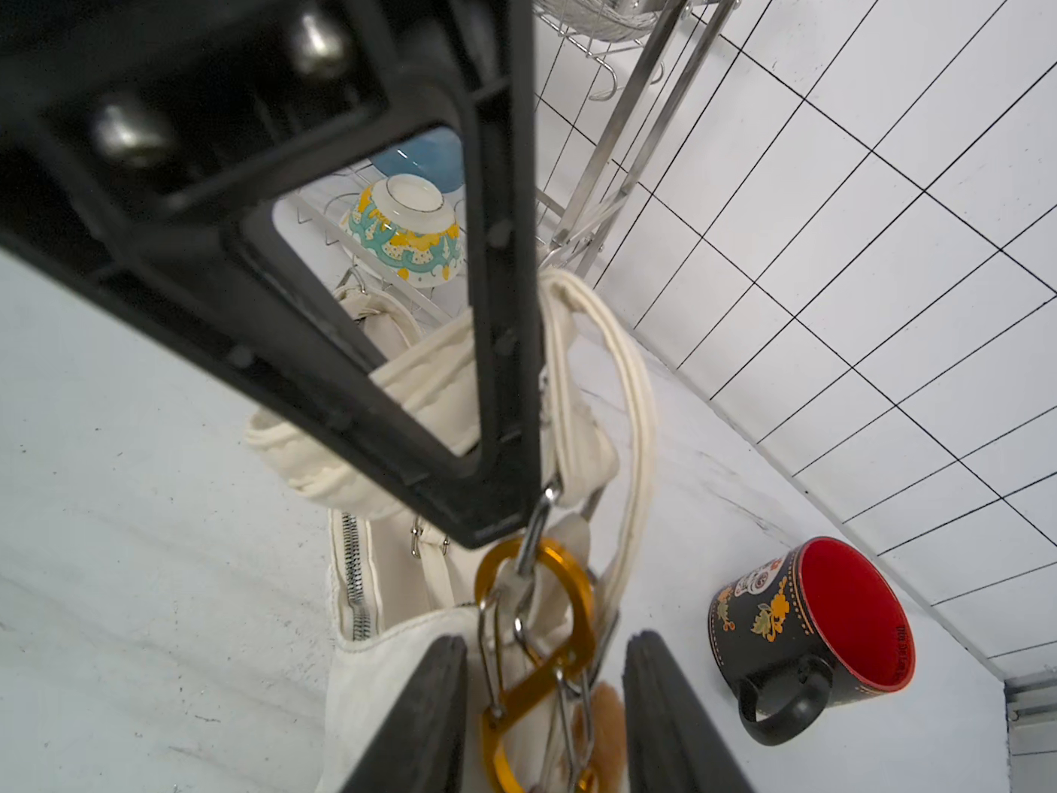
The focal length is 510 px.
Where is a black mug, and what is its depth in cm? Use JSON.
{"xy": [810, 636], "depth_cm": 35.4}
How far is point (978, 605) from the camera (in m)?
0.541
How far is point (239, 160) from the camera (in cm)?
5.9
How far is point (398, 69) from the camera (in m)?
0.055
